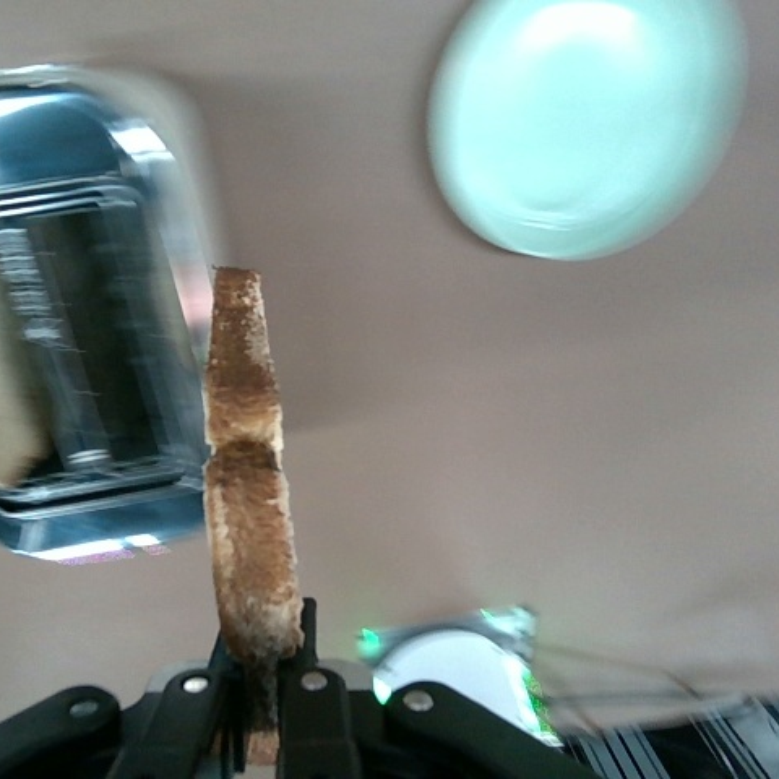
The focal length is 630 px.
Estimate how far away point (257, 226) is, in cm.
46.1
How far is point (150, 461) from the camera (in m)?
0.342
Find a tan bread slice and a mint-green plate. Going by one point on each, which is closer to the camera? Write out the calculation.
Tan bread slice: pixel (245, 471), depth ≈ 13.2 cm
Mint-green plate: pixel (583, 122), depth ≈ 44.5 cm
Depths: 13.2 < 44.5
Closer: tan bread slice
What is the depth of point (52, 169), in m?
0.259
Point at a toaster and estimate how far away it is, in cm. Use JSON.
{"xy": [114, 325], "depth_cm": 30.4}
